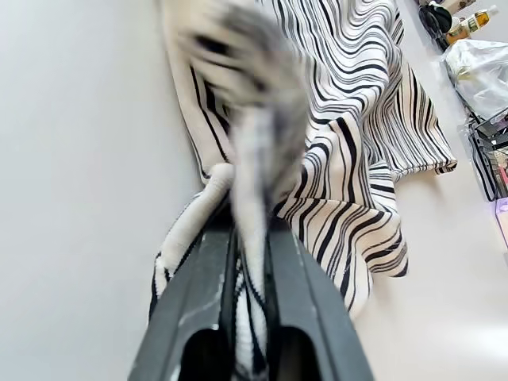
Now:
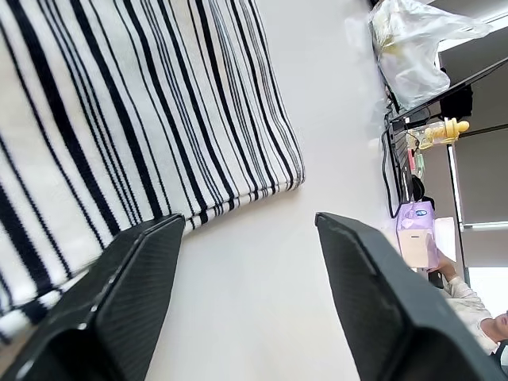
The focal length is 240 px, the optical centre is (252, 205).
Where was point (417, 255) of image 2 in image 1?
out of view
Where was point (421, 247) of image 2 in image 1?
out of view
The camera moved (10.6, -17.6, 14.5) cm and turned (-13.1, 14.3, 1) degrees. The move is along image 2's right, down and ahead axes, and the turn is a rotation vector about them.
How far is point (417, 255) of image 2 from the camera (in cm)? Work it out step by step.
Match in image 1: out of view, so can't triangulate
Depth by eye ≈ 50.7 cm
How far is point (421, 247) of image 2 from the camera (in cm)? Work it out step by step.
Match in image 1: out of view, so can't triangulate
Depth by eye ≈ 49.9 cm
